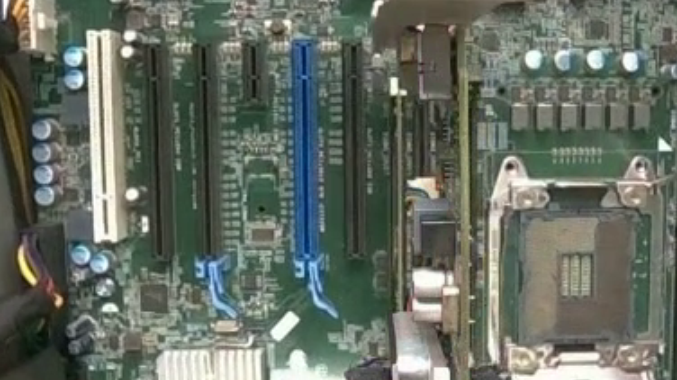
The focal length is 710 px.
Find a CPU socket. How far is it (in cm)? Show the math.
Pixel: (573, 267)
Opposite edges: (487, 273), (661, 273)
Span in the image = 661 − 487 = 174 px
True span ≈ 7.7 cm
Depth = focal length × true span ÷ span in the image = 710 × 7.7 ÷ 174 = 31.4 cm
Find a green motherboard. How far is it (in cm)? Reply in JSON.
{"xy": [242, 202], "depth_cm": 30.2}
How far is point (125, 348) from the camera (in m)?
0.303
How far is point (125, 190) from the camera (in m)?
0.296
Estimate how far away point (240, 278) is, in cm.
30.4
